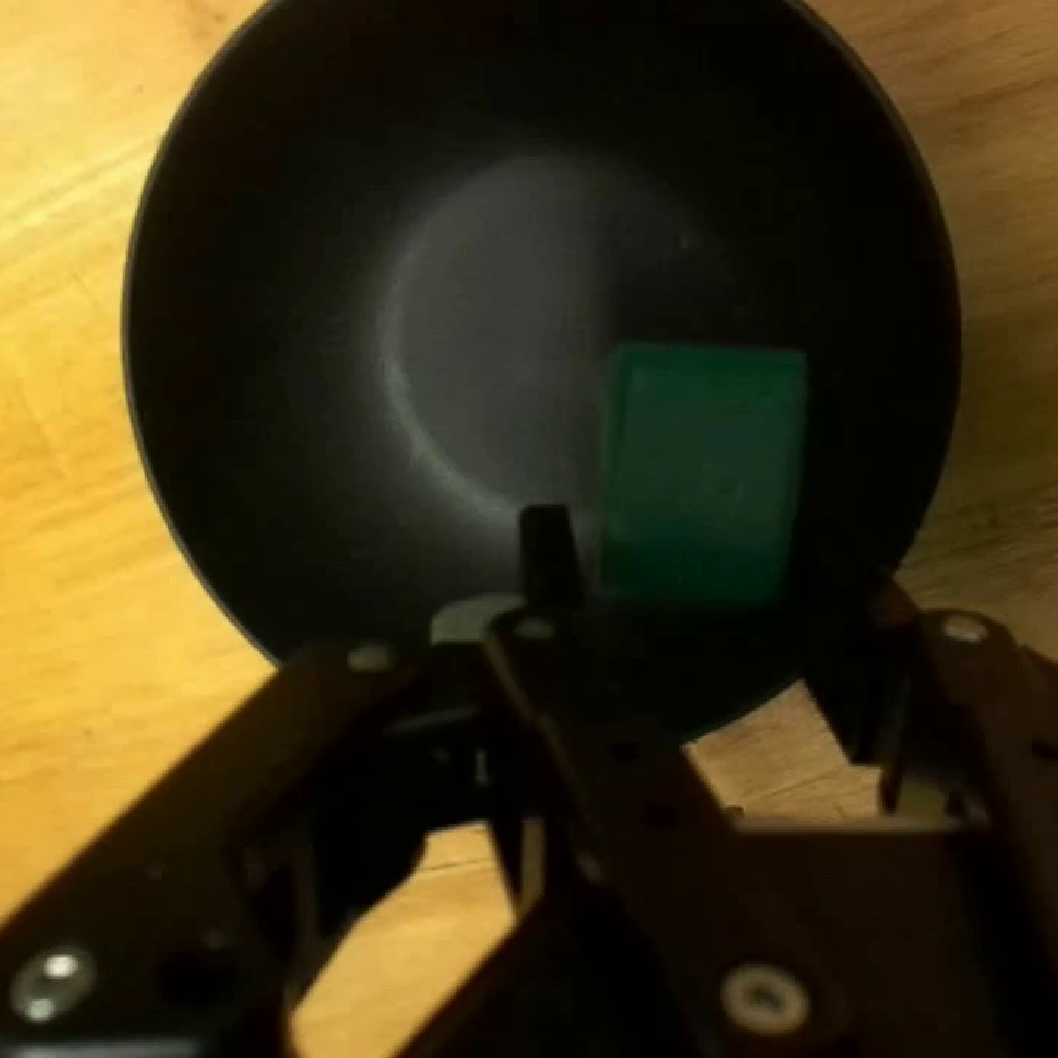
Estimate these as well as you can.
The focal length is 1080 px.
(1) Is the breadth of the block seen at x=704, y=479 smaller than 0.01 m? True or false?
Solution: False
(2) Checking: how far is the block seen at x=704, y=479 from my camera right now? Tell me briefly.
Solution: The range from the camera to the block seen at x=704, y=479 is 160 mm.
